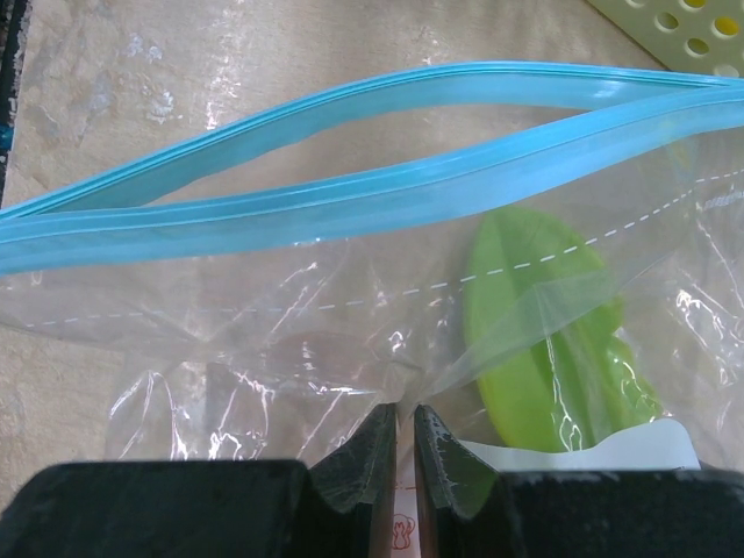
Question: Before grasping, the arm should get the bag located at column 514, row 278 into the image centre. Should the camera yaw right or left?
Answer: right

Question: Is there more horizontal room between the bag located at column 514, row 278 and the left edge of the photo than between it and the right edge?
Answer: yes

